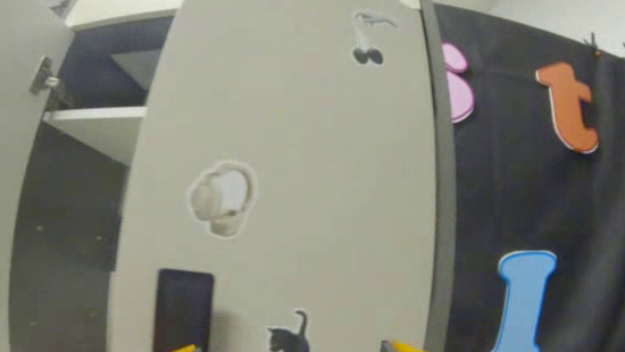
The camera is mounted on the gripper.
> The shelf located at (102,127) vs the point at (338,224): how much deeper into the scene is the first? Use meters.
0.176 m
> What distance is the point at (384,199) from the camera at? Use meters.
0.284 m
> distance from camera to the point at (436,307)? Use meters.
0.288 m
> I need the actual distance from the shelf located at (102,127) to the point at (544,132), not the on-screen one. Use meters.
0.893 m
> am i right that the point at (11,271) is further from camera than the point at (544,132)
no
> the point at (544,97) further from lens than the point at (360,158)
yes
